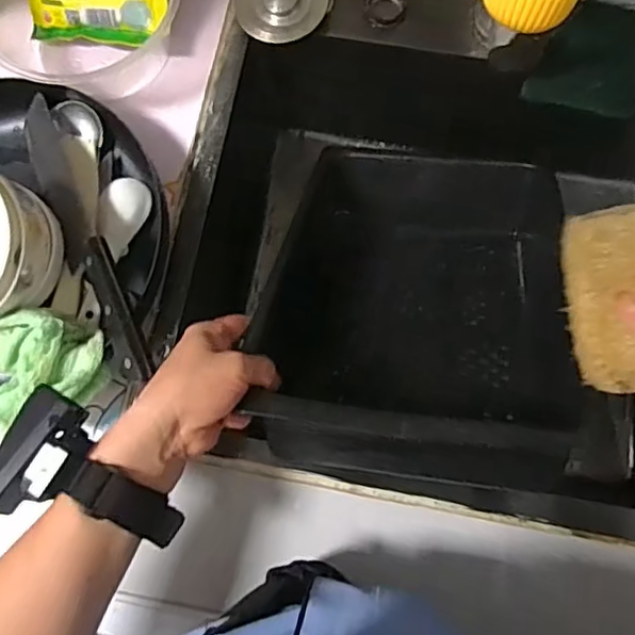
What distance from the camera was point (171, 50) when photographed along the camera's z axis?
543 mm

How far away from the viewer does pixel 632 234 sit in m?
0.351

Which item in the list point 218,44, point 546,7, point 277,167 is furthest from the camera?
point 277,167

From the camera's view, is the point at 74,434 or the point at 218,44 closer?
the point at 74,434

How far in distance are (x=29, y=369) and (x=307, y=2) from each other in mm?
374

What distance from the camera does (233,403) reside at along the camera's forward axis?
40.4 cm

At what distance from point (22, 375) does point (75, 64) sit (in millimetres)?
292

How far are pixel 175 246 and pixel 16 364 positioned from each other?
149 millimetres

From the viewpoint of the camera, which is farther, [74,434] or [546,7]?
[74,434]

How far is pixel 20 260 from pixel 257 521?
249 millimetres

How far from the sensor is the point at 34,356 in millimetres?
441

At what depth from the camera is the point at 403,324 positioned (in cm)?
56.7

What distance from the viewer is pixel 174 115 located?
1.762ft

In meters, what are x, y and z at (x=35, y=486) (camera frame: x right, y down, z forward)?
(-0.152, 0.087, 0.363)

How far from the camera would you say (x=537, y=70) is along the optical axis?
0.530 metres

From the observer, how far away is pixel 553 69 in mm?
524

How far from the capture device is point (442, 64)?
69.9 centimetres

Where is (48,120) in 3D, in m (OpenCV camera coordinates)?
(-0.221, -0.165, 0.513)

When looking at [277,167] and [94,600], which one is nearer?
[94,600]

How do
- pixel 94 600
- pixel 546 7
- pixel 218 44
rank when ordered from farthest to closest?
pixel 218 44
pixel 94 600
pixel 546 7

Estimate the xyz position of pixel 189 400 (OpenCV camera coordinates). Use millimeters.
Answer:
(-76, 45, 391)

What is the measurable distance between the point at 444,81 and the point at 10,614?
0.627m

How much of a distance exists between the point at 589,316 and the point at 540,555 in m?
0.188
